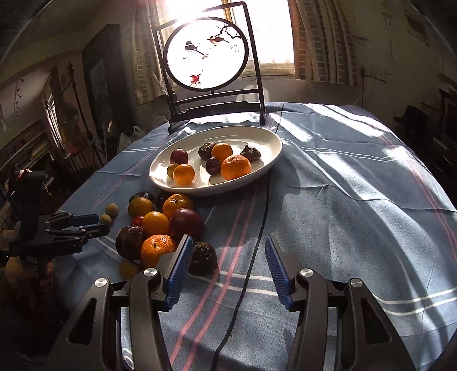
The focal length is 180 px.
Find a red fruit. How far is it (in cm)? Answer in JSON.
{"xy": [184, 222], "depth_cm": 18.6}
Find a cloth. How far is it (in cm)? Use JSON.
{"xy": [353, 202], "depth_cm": 19.4}
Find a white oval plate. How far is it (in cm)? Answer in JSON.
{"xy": [224, 134], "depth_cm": 41.3}
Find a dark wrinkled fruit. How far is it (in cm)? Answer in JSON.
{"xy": [203, 263], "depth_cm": 16.0}
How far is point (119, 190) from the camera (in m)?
0.34
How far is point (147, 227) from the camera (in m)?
0.19
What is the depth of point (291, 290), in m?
0.07
